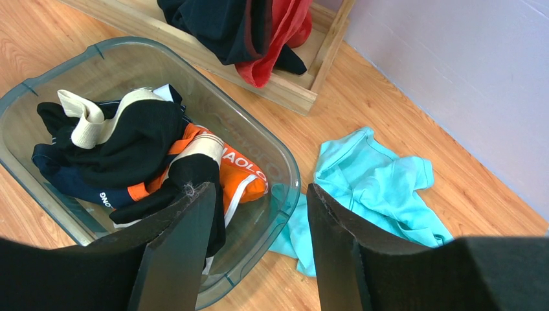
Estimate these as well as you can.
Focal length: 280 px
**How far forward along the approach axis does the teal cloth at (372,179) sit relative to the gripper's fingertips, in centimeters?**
16.9 cm.

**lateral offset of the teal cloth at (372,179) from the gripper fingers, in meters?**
Right by 0.162 m.

